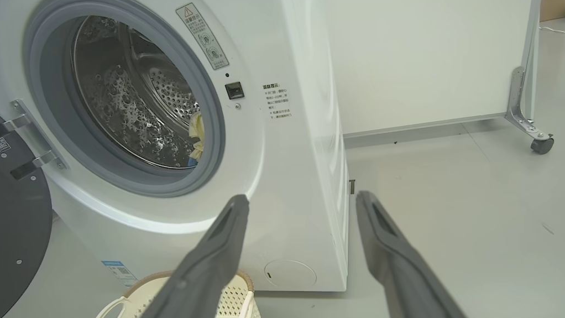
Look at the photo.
> Given 40 cm, is the point at (263,277) nearer the camera than that? (yes/no)
no
> Is the point at (12,212) further back in the scene than the point at (477,10)? (yes/no)
no
> How far is the point at (263,277) away from the point at (34,145), in centimeters?
roughly 48.8 cm
> Pick the nearer of the point at (34,145) and the point at (113,116).
the point at (34,145)
> If I'm looking through this camera, how far away is the point at (268,76), in centimeters?
roughly 33.8 cm
> What's the as-the-crow-flies distance from the point at (12,212) to the point at (113,116), in centimeters?
roughly 24.5 cm
